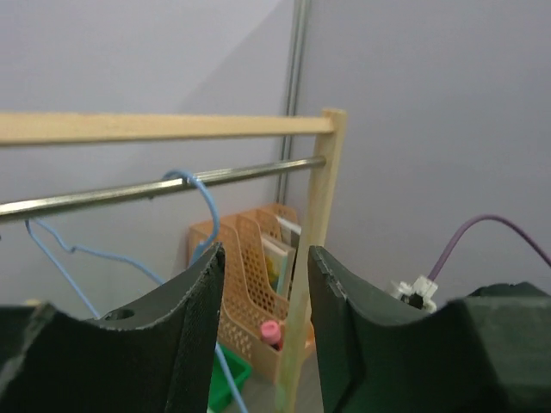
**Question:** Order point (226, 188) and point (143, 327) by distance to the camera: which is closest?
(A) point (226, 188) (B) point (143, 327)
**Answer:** B

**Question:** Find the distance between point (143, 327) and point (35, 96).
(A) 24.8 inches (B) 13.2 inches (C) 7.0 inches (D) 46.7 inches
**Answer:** A

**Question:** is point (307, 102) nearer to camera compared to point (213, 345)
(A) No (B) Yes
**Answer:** A

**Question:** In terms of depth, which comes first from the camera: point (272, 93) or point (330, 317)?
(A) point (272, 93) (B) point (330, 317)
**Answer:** B

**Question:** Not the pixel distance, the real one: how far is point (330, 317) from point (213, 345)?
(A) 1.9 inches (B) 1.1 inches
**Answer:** A

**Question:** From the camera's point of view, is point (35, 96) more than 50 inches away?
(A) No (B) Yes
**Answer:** A

